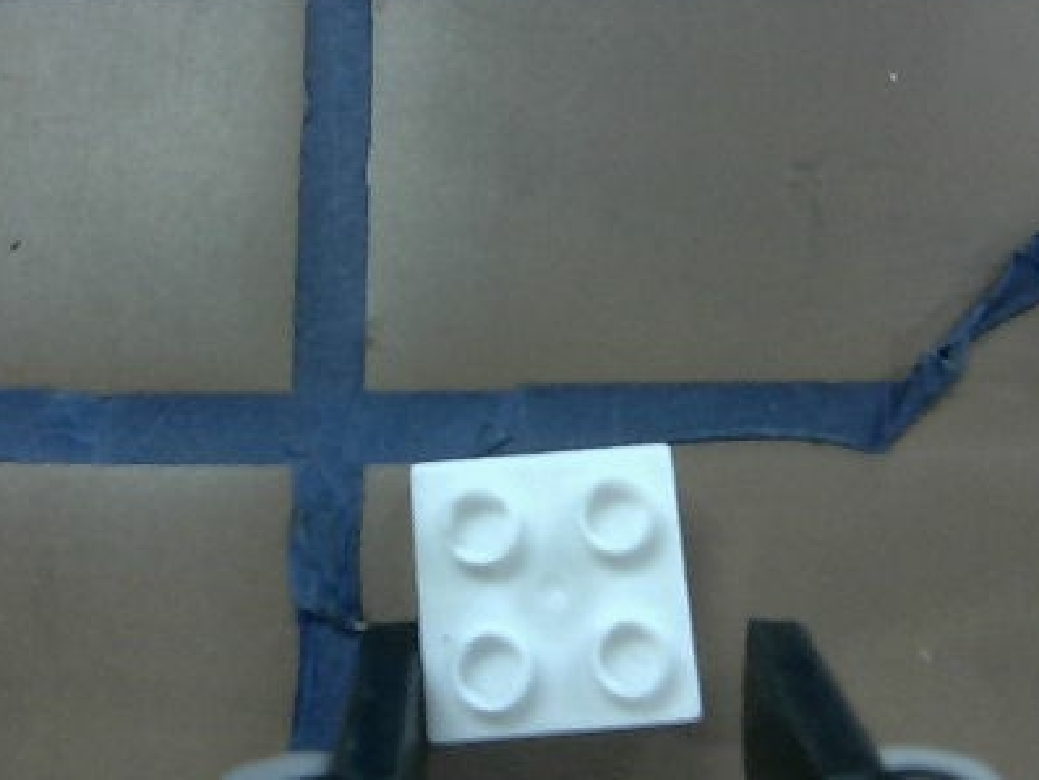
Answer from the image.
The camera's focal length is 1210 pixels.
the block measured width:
3 centimetres.
